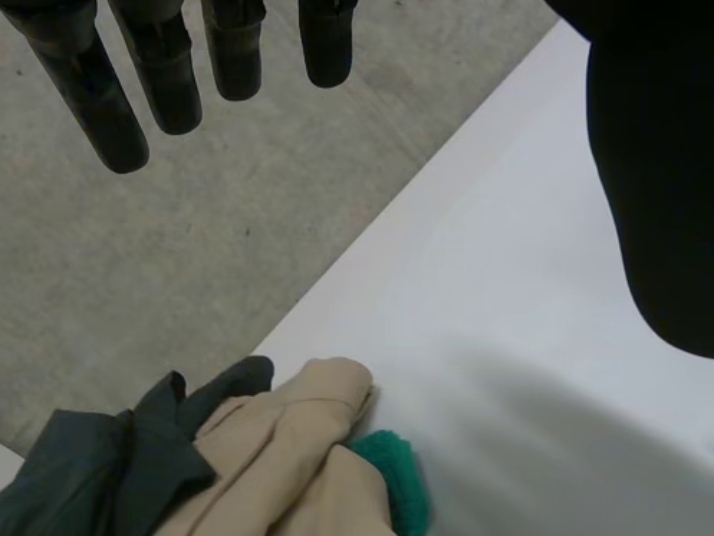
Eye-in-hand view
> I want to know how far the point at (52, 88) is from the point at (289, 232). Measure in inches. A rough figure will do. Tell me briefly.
A string stretched from the point at (52, 88) to the point at (289, 232) would measure 11 in.
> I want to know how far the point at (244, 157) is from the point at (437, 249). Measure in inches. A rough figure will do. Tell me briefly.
A string stretched from the point at (244, 157) to the point at (437, 249) would measure 11 in.
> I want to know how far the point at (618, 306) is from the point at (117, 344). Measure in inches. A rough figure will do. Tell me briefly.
A string stretched from the point at (618, 306) to the point at (117, 344) would measure 21 in.
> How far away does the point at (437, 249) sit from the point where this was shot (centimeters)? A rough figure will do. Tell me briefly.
In camera coordinates, the point at (437, 249) has a depth of 48 cm.
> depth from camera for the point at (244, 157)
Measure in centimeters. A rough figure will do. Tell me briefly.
Looking through the camera, the point at (244, 157) is about 64 cm away.
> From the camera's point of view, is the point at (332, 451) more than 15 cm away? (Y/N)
Y.
